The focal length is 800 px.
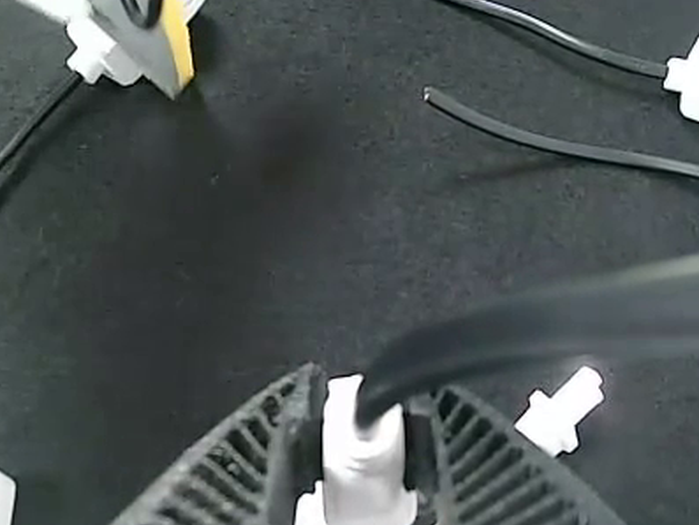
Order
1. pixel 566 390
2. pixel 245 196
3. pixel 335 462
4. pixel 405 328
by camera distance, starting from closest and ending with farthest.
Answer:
1. pixel 335 462
2. pixel 566 390
3. pixel 405 328
4. pixel 245 196

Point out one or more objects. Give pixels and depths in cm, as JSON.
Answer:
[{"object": "small white plug", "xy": [363, 465], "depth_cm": 12.0}]

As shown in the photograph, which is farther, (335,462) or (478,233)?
(478,233)

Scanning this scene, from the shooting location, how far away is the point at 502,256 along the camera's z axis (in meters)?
0.259

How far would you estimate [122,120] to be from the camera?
0.293 metres

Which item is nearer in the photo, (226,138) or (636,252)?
(636,252)

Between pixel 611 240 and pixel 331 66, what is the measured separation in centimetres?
12.1

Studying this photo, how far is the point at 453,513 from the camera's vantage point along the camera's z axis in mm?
99

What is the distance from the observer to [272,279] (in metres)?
0.260

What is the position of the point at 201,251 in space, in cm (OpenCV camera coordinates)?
(-4.8, -0.4, 26.6)

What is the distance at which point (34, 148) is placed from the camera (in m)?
0.289

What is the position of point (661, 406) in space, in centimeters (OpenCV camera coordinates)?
(9.3, 4.3, 23.2)

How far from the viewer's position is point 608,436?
228 millimetres

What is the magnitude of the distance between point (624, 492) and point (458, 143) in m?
0.130

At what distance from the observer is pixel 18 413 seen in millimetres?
242

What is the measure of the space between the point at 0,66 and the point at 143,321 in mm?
122

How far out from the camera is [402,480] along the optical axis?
0.124 meters

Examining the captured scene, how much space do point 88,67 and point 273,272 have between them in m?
0.099
